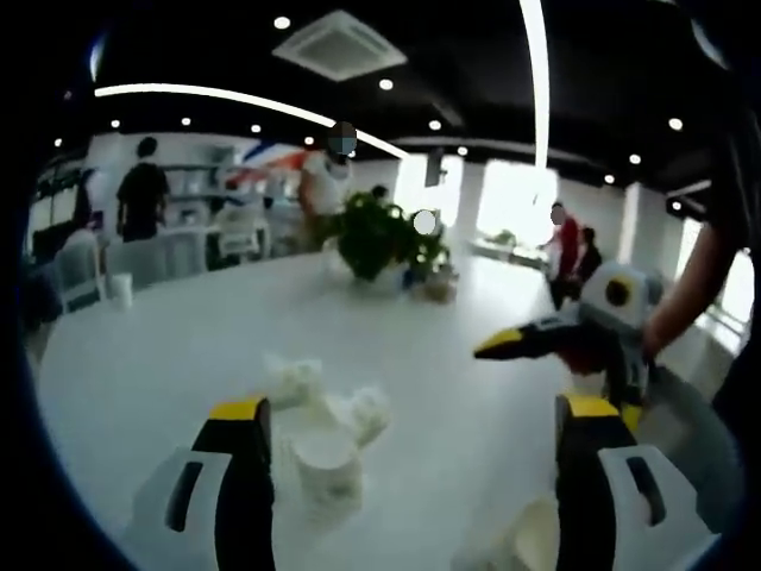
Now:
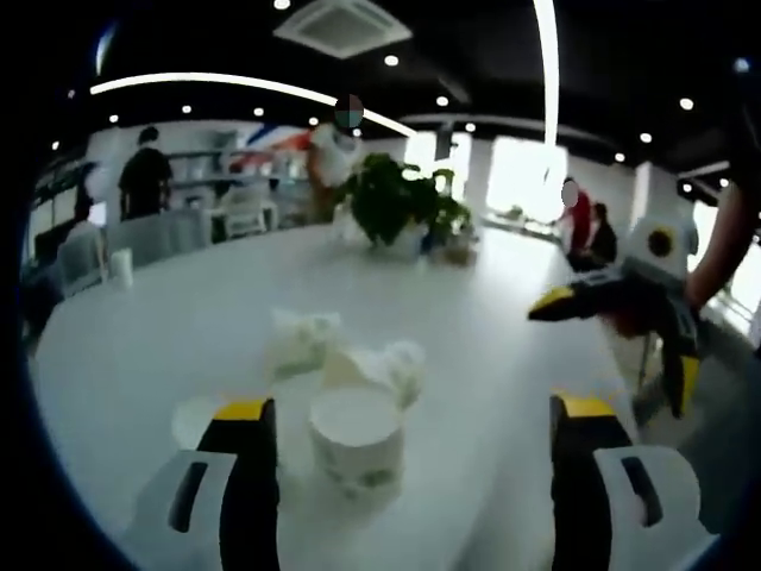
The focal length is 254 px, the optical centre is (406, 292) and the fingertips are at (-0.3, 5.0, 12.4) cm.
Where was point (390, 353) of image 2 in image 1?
[357, 399]
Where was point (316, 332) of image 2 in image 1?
[300, 376]
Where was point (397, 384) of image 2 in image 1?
[361, 424]
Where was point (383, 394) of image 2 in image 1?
[347, 434]
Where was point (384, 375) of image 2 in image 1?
[350, 418]
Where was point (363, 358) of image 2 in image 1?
[335, 403]
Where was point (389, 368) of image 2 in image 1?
[355, 411]
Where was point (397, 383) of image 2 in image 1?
[361, 423]
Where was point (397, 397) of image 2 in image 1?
[360, 435]
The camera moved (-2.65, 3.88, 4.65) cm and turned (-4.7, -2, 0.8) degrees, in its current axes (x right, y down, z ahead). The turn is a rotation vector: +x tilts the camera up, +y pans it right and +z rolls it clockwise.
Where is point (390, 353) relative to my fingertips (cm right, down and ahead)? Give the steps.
In image 1: (357, 399)
Lens distortion: too large to triangulate
Depth ≈ 21.8 cm
Right of the camera ≈ -1.4 cm
Down from the camera ≈ 5.4 cm
Offset = (right, down, depth) − fingertips = (-1.4, 5.4, 21.8) − (-0.3, 5.0, 12.4) = (-1.1, 0.4, 9.4) cm
Between the fingers? no
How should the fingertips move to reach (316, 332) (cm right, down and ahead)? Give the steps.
In image 1: (300, 376)
Lens distortion: too large to triangulate
Depth ≈ 25.4 cm
Right of the camera ≈ -9.5 cm
Down from the camera ≈ 4.2 cm
Offset = (right, down, depth) − fingertips = (-9.5, 4.2, 25.4) − (-0.3, 5.0, 12.4) = (-9.2, -0.8, 13.0) cm
Between the fingers? no
